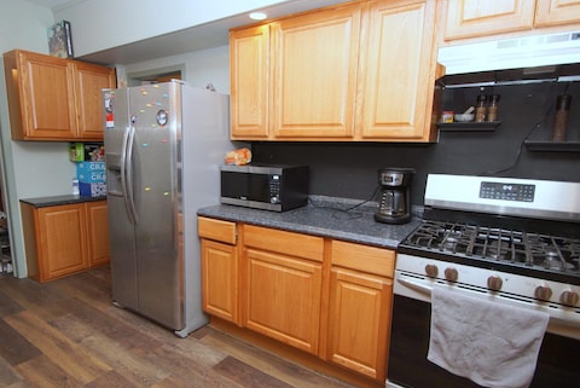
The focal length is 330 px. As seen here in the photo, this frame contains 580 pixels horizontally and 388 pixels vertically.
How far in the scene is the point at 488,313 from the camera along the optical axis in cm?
140

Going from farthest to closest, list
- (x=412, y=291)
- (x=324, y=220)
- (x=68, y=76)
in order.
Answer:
(x=68, y=76)
(x=324, y=220)
(x=412, y=291)

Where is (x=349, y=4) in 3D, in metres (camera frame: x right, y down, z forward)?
(0.35, -1.12, 2.06)

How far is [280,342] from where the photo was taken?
7.23ft

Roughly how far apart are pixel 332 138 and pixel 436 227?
0.82m

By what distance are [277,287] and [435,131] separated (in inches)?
53.7

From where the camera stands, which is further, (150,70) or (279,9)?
(150,70)

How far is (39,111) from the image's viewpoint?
303 cm

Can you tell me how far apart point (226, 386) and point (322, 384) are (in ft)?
1.87

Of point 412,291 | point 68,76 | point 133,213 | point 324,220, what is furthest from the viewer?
point 68,76

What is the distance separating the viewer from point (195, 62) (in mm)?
3120

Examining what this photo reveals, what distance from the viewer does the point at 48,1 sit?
10.4 feet

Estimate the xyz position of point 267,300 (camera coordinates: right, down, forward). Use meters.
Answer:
(-0.15, 0.70, 2.14)

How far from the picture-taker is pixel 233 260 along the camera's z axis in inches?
88.9

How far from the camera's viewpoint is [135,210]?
8.03 ft

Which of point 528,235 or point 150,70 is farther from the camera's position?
point 150,70

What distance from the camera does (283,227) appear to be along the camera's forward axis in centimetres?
199

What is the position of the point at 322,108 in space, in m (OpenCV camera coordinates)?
(0.20, -0.55, 2.19)

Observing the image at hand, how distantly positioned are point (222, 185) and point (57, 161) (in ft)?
7.34

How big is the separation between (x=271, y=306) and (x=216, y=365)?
0.51 m

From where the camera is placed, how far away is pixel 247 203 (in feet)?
7.92

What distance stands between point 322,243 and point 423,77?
3.47ft
